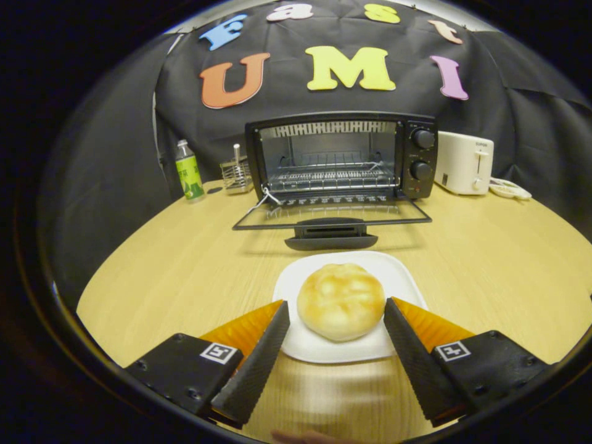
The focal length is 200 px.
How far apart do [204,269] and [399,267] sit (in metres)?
0.25

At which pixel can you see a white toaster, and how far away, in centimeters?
(463,163), 30.1 centimeters

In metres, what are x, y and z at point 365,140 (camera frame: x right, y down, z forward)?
(0.178, -0.257, 0.482)

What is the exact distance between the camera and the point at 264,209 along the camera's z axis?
15.60 inches

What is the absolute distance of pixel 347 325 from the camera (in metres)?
0.12

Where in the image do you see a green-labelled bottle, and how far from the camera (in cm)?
(188, 171), 48.9 cm

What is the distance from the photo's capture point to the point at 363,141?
48.5 cm

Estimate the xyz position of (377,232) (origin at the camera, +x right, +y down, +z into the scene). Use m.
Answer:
(0.117, 0.018, 0.274)

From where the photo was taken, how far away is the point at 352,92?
1.923 feet

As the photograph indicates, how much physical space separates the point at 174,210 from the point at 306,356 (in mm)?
573

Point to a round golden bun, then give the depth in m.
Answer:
(341, 301), 0.135 m

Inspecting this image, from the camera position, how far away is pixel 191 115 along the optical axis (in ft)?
2.15

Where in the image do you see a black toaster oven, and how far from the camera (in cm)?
(341, 157), 52.5 cm

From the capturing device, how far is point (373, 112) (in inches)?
10.26

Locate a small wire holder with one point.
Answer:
(236, 174)

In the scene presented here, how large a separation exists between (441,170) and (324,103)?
1.639 feet

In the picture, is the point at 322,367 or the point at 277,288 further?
the point at 277,288

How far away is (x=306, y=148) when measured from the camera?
526mm

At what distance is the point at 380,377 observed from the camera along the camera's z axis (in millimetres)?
93

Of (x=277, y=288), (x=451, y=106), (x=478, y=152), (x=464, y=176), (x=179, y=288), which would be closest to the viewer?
(x=277, y=288)

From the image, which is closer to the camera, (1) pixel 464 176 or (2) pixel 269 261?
(2) pixel 269 261

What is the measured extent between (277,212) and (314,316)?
0.27 m

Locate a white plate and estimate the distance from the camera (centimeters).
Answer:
(313, 348), 13.0 centimeters
